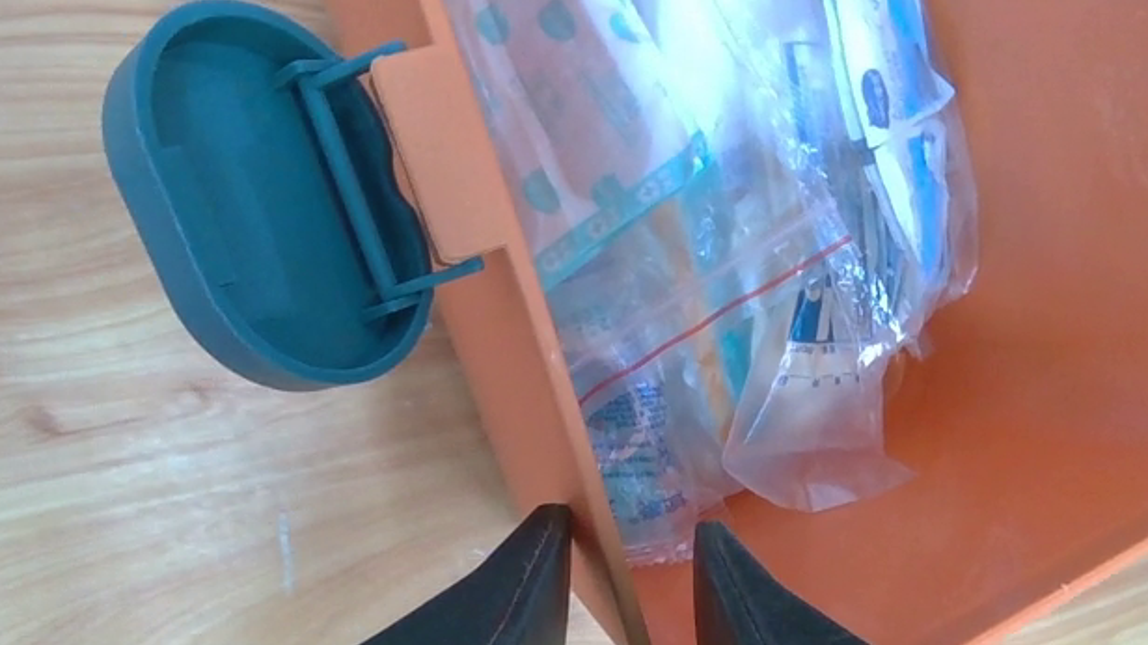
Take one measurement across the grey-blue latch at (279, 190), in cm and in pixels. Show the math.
Physical size ≈ 3.5 cm
Endpoints: (143, 241), (391, 150)
Size in pixels = sqrt((391 - 143)^2 + (241 - 150)^2) = 264 px
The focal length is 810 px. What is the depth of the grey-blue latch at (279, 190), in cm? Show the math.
Depth = focal length * physical size / size in pixels = 810 * 3.5 / 264 = 10.7 cm
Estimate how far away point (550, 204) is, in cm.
18.3
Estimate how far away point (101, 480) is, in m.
0.205
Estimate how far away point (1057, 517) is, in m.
0.185
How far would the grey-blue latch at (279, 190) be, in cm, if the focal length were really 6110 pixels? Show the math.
Depth = focal length * physical size / size in pixels = 6110 * 3.5 / 264 = 81.0 cm
